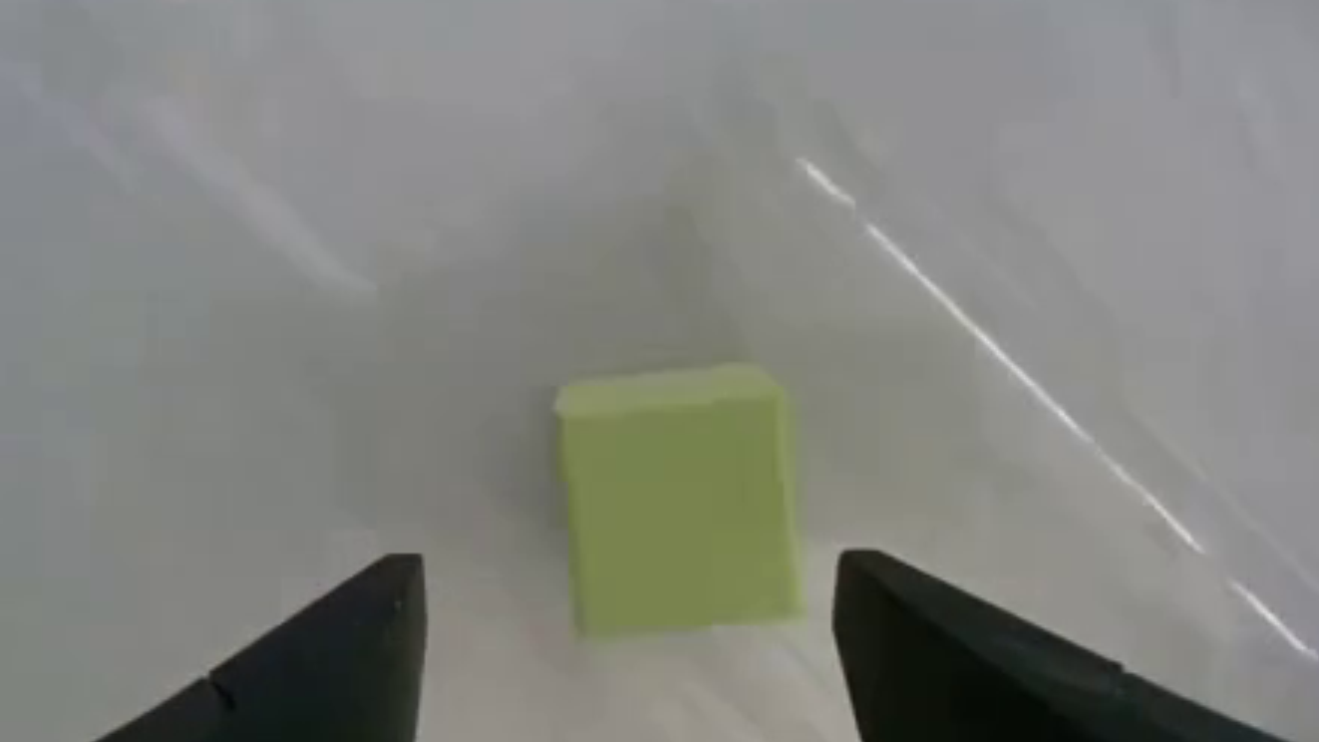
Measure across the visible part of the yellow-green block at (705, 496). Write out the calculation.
Physical span ≈ 2.9 cm
Edge pixels: (567, 508), (793, 489)
Apparent span = √((793 − 567)² + (508 − 489)²) = 227 px
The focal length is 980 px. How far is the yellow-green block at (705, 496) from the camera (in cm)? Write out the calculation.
Depth = focal length × physical span ÷ apparent span = 980 × 2.9 ÷ 227 = 12.5 cm
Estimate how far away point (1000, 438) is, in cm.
15.4
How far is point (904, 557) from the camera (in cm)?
15.9
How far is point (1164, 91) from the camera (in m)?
0.143
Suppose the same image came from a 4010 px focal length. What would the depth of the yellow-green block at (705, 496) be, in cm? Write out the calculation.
Depth = focal length × physical span ÷ apparent span = 4010 × 2.9 ÷ 227 = 51.2 cm
